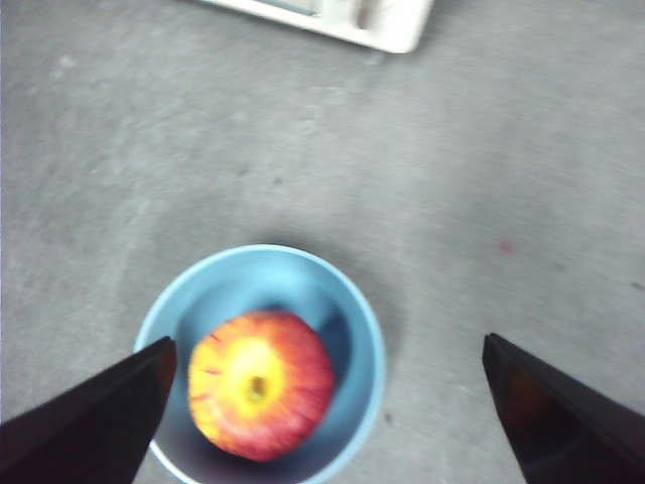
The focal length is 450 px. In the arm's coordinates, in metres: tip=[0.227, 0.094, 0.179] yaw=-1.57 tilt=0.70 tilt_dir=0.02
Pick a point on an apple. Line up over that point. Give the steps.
Apple: at (260, 372)
Going straight down, the gripper lands at: (332, 371)
Error right in the image ≈ -0.033 m
Error up in the image ≈ -0.001 m
Image right, in the arm's axes = (cos(yaw), sin(yaw)) = (cos(-1.57), sin(-1.57)) = (0.001, -1.000)
Image up, in the arm's axes = (-sin(yaw), cos(yaw)) = (1.000, 0.001)
Move = error right × image right + error up × image up = -0.033 × (0.001, -1.000) + (-0.001) × (1.000, 0.001) = (-0.001, 0.033) m
New position = tip + move = (0.227, 0.094) + (-0.001, 0.033) = (0.226, 0.127) m
Distance to move = √((-0.001)² + 0.033²) = 0.033 m
Lined up before moving (within 0.02 m)? 0.033 ≥ 0.02, so no
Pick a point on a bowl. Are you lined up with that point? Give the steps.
Bowl: at (236, 281)
Going straight down, the gripper lands at: (332, 371)
Error right in the image ≈ -0.056 m
Error up in the image ≈ 0.051 m
Image right, in the arm's axes = (cos(yaw), sin(yaw)) = (cos(-1.57), sin(-1.57)) = (0.001, -1.000)
Image up, in the arm's axes = (-sin(yaw), cos(yaw)) = (1.000, 0.001)
Move = error right × image right + error up × image up = -0.056 × (0.001, -1.000) + 0.051 × (1.000, 0.001) = (0.051, 0.056) m
New position = tip + move = (0.227, 0.094) + (0.051, 0.056) = (0.278, 0.150) m
Distance to move = √(0.051² + 0.056²) = 0.076 m
Lined up (within 0.02 m)? 0.076 ≥ 0.02, so no
